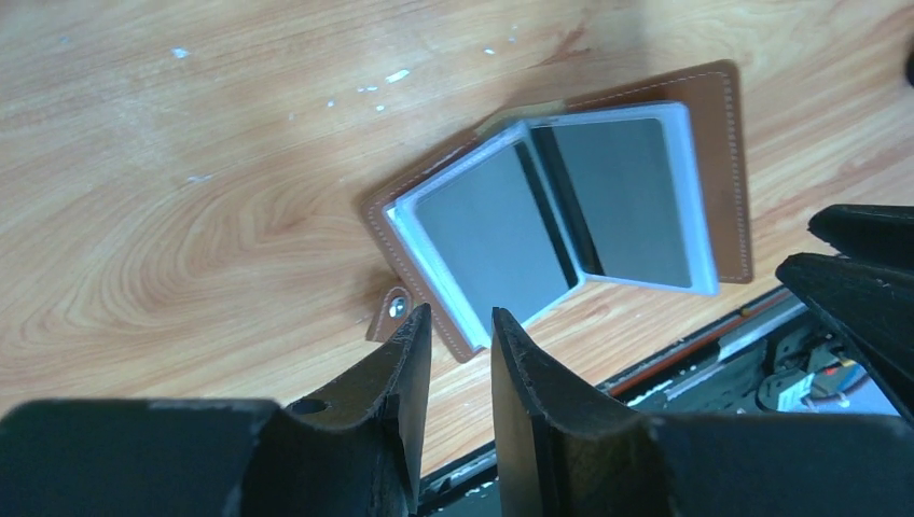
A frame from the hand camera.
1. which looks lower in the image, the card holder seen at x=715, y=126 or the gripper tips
The gripper tips
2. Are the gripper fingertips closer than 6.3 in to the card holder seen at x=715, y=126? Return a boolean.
True
